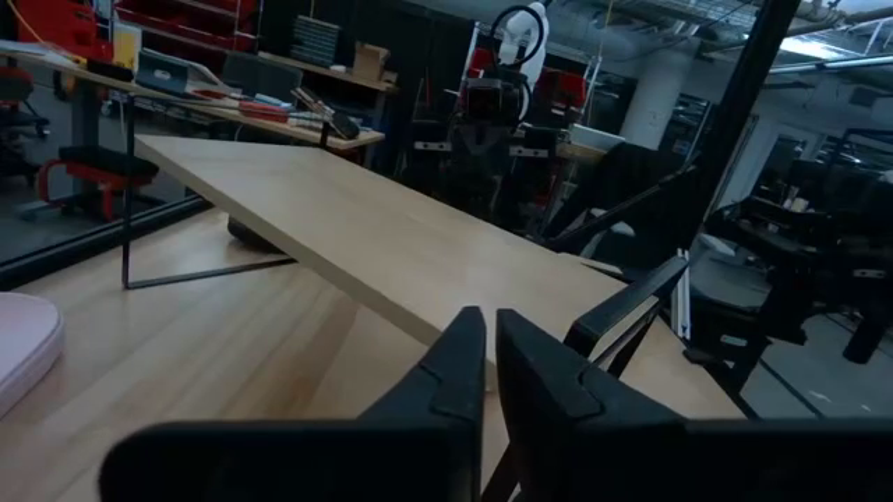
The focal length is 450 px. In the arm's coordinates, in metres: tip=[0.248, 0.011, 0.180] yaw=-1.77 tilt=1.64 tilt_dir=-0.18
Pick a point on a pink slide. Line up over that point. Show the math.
Pink slide: pixel (32, 328)
Going straight down, the gripper lands: below the picture
Error right in the picture ≈ -0.261 m
Error up in the picture ≈ 0.179 m
Picture right, in the arm's axes = (cos(yaw), sin(yaw)) = (cos(-1.77), sin(-1.77)) = (-0.198, -0.980)
Picture up, in the arm's axes = (-sin(yaw), cos(yaw)) = (0.980, -0.198)
Move = error right × picture right + error up × picture up = -0.261 × (-0.198, -0.980) + 0.179 × (0.980, -0.198) = (0.227, 0.220) m
Target = tip + move = (0.248, 0.011) + (0.227, 0.220) = (0.475, 0.231) m
Length of the move = √(0.227² + 0.220²) = 0.316 m
Already lined up (within 0.02 m)? 0.316 ≥ 0.02, so no
